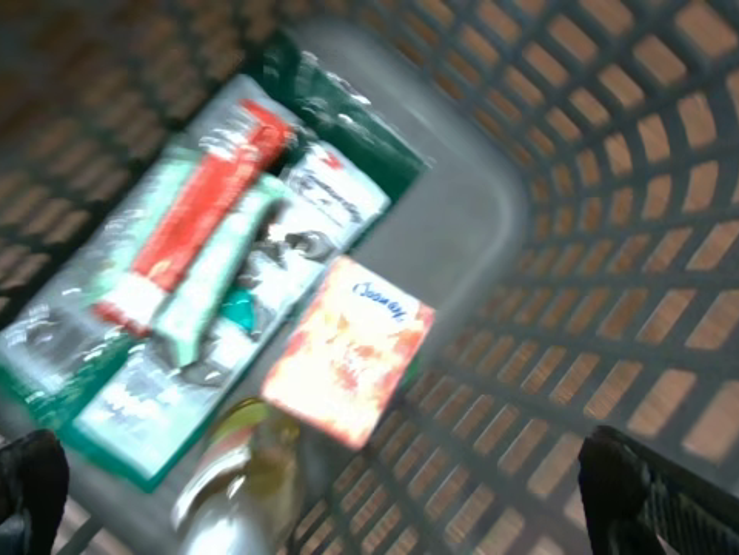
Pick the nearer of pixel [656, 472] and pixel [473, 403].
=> pixel [656, 472]
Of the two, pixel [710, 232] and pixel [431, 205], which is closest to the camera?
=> pixel [710, 232]
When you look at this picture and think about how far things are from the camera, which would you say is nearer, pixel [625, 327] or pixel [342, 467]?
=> pixel [625, 327]
